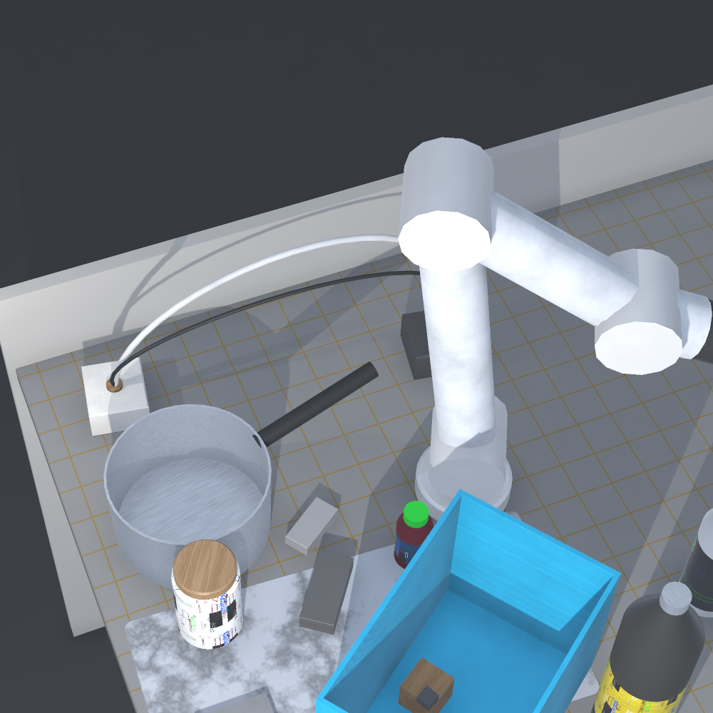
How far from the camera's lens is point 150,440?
6.587 feet

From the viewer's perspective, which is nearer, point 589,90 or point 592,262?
point 592,262

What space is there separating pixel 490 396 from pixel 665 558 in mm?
335

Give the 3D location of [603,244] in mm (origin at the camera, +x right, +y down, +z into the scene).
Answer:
(355, -160, 2310)

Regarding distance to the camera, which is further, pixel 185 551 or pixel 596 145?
pixel 596 145

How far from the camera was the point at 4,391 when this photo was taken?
3.070 m

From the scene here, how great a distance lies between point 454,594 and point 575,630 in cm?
16.8

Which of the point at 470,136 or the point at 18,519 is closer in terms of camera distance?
the point at 18,519

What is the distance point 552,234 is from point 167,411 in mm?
577

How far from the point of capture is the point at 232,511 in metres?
2.021

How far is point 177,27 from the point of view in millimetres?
3697

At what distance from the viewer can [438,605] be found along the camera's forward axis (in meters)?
1.949

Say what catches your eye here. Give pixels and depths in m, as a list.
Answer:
- bottle (652, 654): 1.650 m

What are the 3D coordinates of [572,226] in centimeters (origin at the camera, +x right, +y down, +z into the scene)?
(31.4, -18.9, 233.0)

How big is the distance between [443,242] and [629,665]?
487mm

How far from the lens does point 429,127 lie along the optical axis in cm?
352.4

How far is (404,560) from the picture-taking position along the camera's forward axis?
6.453 feet

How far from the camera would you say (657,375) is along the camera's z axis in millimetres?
2172
